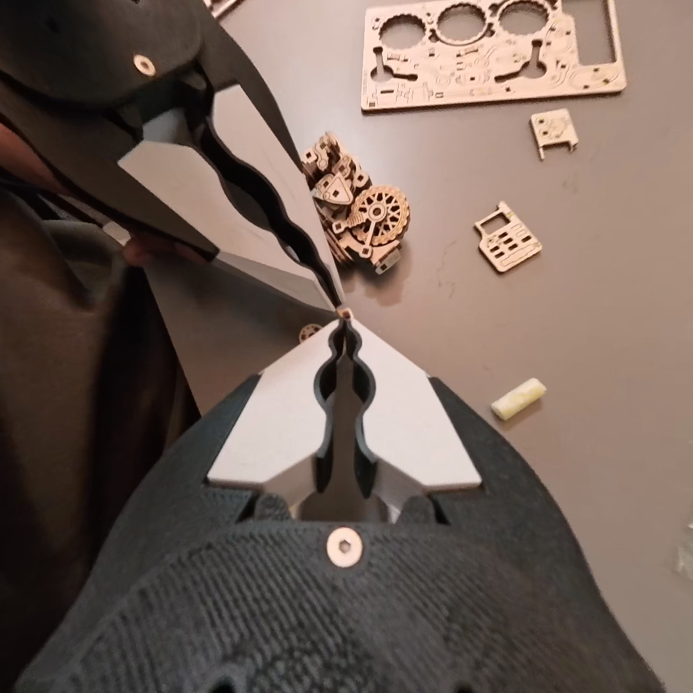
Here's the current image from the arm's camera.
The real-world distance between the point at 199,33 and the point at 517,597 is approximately 18.8cm.
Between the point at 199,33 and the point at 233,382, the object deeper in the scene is the point at 233,382.
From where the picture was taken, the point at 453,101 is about 19.4cm away.
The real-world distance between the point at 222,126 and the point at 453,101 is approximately 16.2cm.
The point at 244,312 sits 18.2cm from the camera.
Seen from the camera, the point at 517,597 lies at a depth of 4.4cm.
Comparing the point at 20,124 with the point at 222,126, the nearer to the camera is the point at 20,124.
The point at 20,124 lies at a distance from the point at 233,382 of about 12.6cm.
